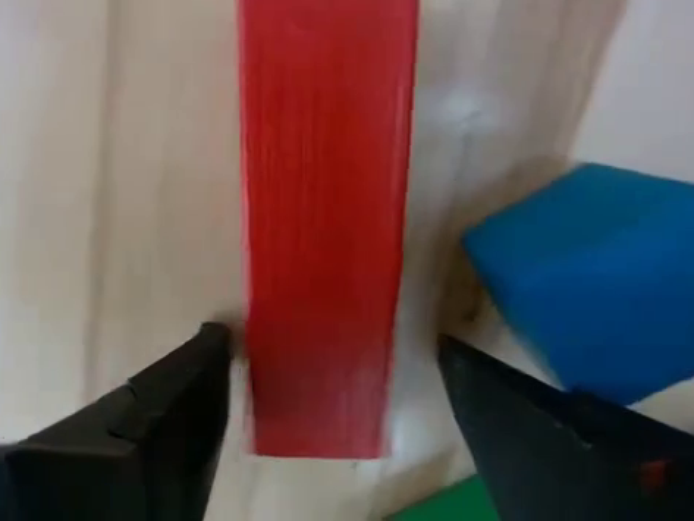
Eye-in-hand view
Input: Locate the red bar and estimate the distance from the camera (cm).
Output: x=322, y=213, 8.3 centimeters
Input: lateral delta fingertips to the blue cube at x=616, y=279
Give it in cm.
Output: 4.0 right
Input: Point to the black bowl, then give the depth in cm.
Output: no black bowl in this image
